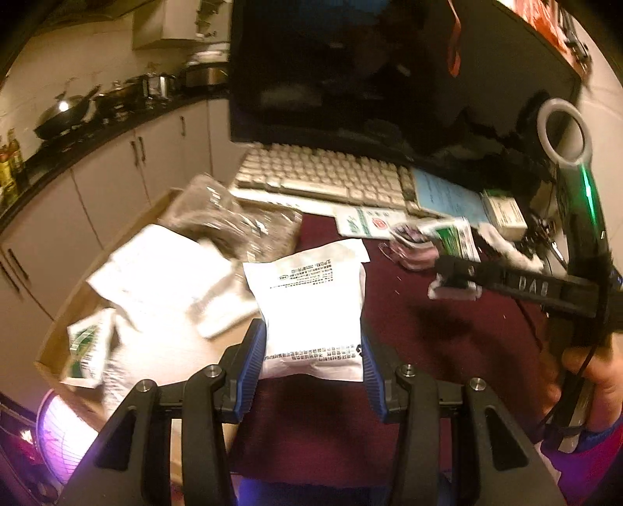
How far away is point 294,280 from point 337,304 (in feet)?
0.091

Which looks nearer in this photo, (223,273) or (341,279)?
(341,279)

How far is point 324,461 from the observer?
0.134m

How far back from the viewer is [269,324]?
0.381ft

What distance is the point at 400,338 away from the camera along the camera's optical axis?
22.3 centimetres

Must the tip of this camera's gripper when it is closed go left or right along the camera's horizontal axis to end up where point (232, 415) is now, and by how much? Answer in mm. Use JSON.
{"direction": "left", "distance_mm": 24}

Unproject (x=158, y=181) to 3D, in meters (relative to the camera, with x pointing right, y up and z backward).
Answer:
(-0.815, 0.436, -1.042)

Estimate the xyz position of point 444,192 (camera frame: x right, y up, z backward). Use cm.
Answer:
(25.4, 13.3, -39.2)

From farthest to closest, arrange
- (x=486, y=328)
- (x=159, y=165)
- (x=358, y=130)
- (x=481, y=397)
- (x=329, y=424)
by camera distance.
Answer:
(x=159, y=165), (x=358, y=130), (x=486, y=328), (x=329, y=424), (x=481, y=397)

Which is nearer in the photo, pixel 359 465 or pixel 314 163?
pixel 359 465

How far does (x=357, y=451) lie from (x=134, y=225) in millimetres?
340

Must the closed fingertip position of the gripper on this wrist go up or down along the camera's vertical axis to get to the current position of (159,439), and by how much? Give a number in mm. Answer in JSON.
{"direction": "down", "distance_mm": 20}

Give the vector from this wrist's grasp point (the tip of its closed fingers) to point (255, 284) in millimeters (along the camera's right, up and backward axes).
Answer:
(-31, 22, -1)

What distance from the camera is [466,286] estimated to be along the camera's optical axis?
18.1cm

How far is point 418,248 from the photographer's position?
10.99 inches

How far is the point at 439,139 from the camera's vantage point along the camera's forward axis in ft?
1.211

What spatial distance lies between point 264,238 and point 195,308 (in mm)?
93

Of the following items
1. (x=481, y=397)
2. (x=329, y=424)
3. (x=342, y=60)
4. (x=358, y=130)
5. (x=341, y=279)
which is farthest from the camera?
(x=358, y=130)

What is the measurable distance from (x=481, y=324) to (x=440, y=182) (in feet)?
0.962

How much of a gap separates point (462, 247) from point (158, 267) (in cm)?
29.3

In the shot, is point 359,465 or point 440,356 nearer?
point 359,465

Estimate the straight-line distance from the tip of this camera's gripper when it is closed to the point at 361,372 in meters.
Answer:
0.040

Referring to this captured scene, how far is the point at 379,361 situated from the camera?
0.082 meters

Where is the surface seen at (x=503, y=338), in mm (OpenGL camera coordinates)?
(253, -100, -227)

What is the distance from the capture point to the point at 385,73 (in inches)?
11.60

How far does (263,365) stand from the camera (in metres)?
0.106

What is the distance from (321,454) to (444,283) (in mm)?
171
